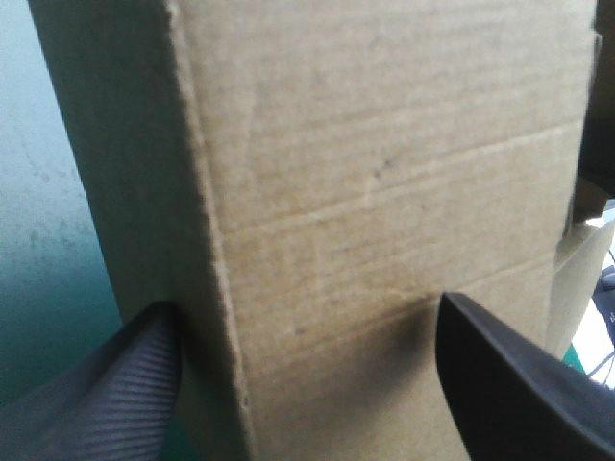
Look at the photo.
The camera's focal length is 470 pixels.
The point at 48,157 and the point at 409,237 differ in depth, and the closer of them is the point at 409,237.
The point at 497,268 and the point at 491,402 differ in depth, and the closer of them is the point at 491,402.
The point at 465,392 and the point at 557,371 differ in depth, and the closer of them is the point at 557,371.
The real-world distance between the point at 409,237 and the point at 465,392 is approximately 35 millimeters.
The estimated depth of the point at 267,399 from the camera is 105 millimeters.
